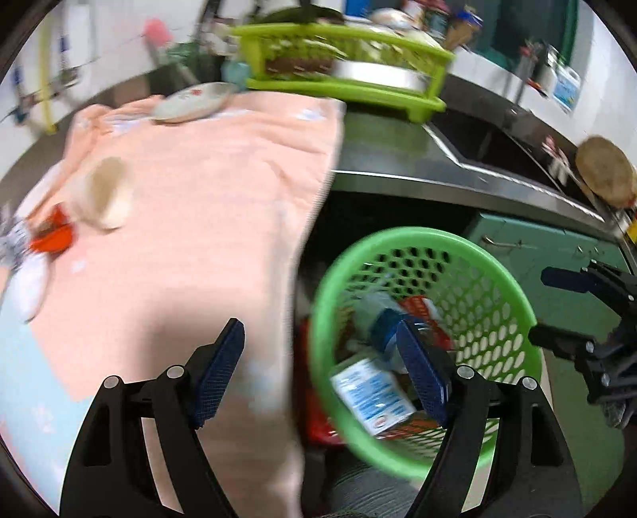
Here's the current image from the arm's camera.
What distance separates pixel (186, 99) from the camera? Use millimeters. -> 407 millimeters
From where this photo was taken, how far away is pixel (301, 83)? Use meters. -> 0.35 meters
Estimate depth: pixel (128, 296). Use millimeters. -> 156 millimeters
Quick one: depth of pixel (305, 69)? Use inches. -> 13 inches
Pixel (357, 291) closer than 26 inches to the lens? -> yep
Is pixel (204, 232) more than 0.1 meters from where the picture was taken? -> yep
